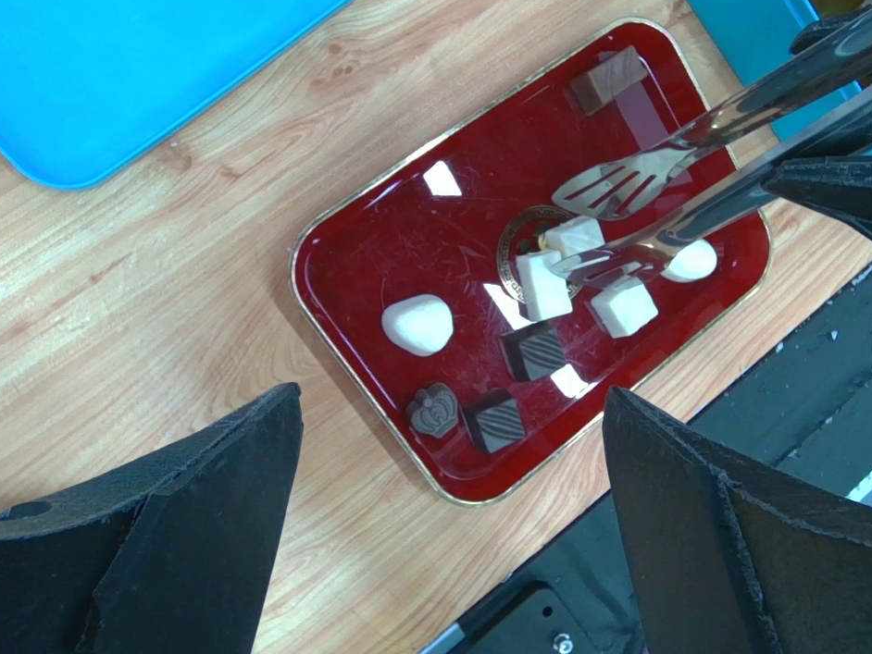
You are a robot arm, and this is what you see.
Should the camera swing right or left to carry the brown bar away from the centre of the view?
left
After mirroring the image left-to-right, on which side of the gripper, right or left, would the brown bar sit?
left
